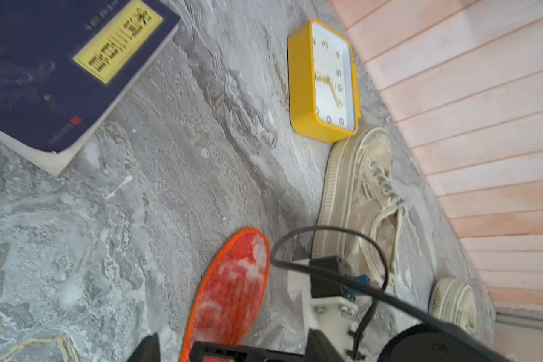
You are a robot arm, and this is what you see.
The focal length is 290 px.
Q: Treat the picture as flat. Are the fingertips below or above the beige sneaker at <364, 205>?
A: below
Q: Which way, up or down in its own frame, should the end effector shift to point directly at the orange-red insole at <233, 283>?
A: down
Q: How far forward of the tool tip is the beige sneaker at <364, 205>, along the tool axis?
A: 9.7 inches
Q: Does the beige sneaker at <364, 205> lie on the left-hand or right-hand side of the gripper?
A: right
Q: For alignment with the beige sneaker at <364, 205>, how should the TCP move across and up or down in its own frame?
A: right by 6.5 inches, down by 3.9 inches
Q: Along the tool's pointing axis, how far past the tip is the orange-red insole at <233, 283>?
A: 6.3 inches
